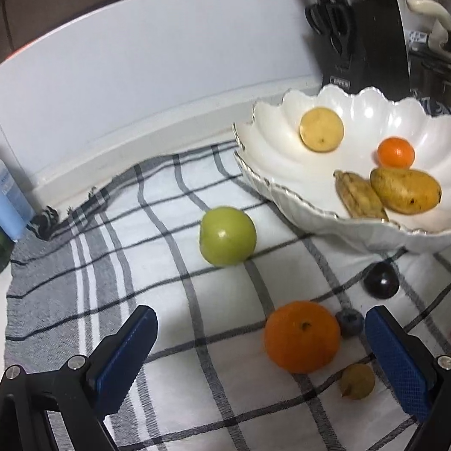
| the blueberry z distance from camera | 16.4 centimetres |
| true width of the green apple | 4.5 centimetres |
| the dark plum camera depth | 17.7 centimetres |
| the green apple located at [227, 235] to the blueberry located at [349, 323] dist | 10.9 centimetres |
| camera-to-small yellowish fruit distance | 13.3 centimetres |
